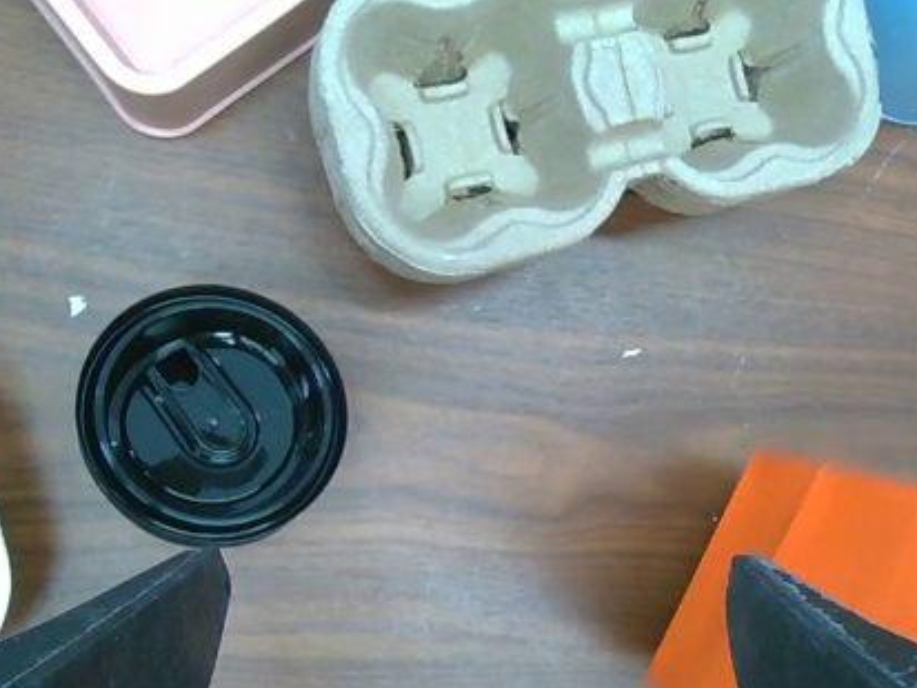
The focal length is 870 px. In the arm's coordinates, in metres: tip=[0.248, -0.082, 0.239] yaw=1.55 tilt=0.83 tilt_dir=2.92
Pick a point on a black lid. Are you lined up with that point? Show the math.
Black lid: at (212, 407)
Going straight down, the gripper lands at: (377, 471)
Gap right in the image ≈ -0.063 m
Gap up in the image ≈ 0.028 m
Image right, in the arm's axes = (cos(yaw), sin(yaw)) = (cos(1.55), sin(1.55)) = (0.021, 1.000)
Image up, in the arm's axes = (-sin(yaw), cos(yaw)) = (-1.000, 0.021)
Move = gap right · image right + gap up · image up = -0.063 · (0.021, 1.000) + 0.028 · (-1.000, 0.021) = (-0.029, -0.062) m
Goal = tip + move = (0.248, -0.082) + (-0.029, -0.062) = (0.219, -0.144) m
Distance to move = √((-0.029)² + (-0.062)²) = 0.068 m
Lined up (within 0.02 m)? 0.068 ≥ 0.02, so no
